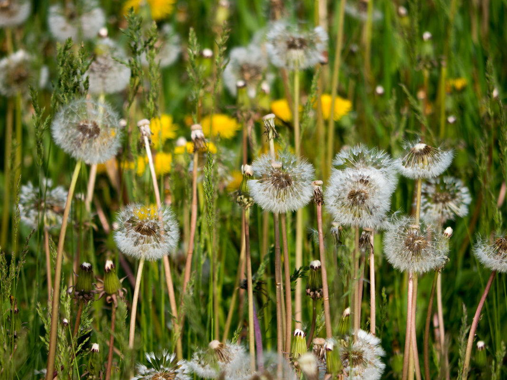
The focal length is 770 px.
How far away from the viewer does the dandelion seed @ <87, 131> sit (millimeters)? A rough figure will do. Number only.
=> 515
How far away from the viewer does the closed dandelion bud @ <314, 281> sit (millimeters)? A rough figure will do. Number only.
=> 481
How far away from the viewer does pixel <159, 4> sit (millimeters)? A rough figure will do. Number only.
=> 1083
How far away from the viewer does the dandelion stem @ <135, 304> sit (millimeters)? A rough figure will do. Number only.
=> 471
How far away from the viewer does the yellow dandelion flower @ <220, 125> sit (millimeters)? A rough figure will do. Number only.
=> 805
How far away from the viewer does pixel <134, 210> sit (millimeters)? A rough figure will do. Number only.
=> 485
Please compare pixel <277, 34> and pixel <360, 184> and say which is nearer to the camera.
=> pixel <360, 184>
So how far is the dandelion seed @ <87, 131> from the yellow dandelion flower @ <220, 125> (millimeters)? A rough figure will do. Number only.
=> 301
